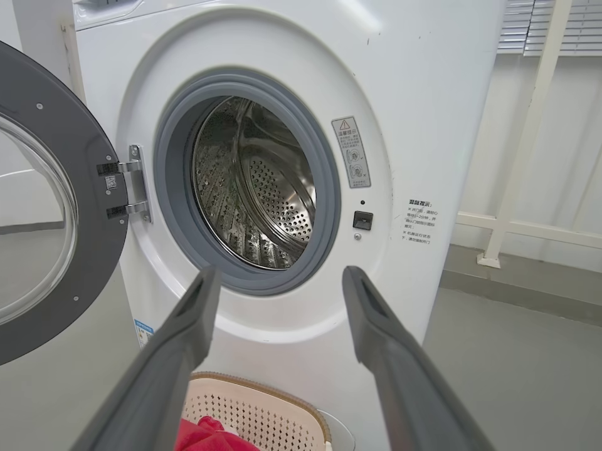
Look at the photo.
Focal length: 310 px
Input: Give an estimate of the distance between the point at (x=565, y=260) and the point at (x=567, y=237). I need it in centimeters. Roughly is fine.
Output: Estimated: 19 cm.
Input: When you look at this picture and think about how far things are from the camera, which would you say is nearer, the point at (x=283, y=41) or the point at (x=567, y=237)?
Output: I'd say the point at (x=283, y=41).
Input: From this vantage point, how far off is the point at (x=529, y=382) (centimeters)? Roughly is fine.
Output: It's 76 cm away.
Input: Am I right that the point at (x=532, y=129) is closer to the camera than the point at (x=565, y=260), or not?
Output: Yes.
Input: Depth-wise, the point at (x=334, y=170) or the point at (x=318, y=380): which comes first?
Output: The point at (x=334, y=170) is closer to the camera.
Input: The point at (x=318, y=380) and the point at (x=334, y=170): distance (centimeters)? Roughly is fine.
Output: Looks like 32 cm.
